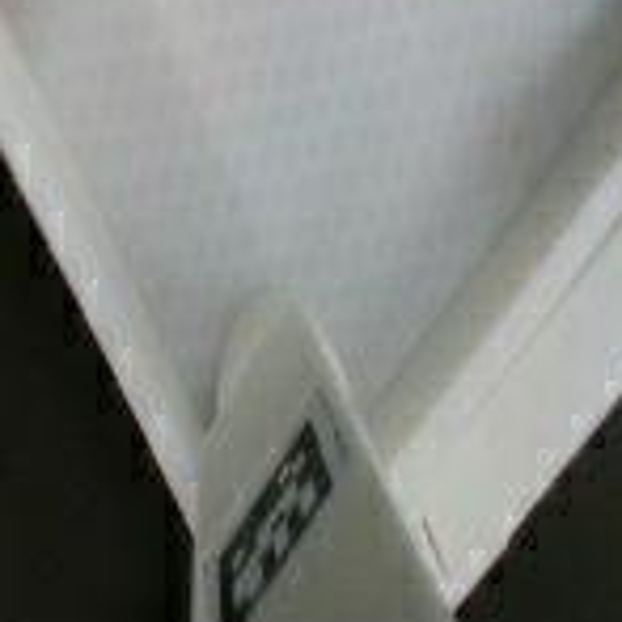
<question>Now find how far the surface at [230, 404] is from the spot at [302, 129]. Answer in a sentence.</question>
<answer>Between the spot at [302, 129] and the surface at [230, 404], the distance is 5.3 cm.</answer>
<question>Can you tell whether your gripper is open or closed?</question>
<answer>No, the view doesn't clearly show whether the gripper is open or closed.</answer>
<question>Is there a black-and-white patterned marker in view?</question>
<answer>Yes, a black-and-white patterned marker is visible.</answer>
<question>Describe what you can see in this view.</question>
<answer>A large white panel with raised edges narrows to a corner near the bottom of the view, against a very dark background. A pale piece with a rounded tip and a black-and-white patterned marker sits in front of that corner. The image is blurry and low in detail.</answer>
